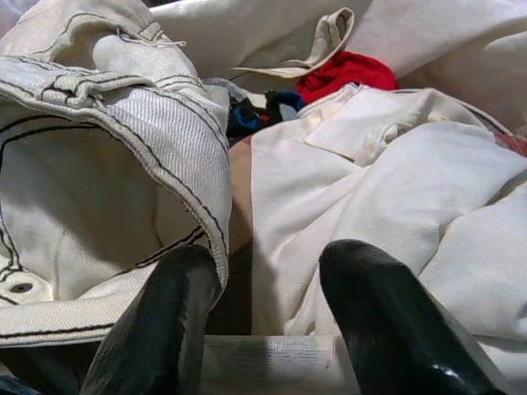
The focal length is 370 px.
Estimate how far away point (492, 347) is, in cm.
13.1
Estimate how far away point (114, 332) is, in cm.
6.8
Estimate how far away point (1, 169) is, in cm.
16.3
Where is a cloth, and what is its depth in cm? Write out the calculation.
Pixel: (348, 67)
Endpoints: (299, 81), (387, 67)
Size in pixels = √((387 - 299)² + (81 - 67)²) = 89 px
Actual size ≈ 8.3 cm
Depth = focal length · actual size / size in pixels = 370 · 8.3 / 89 = 34.5 cm
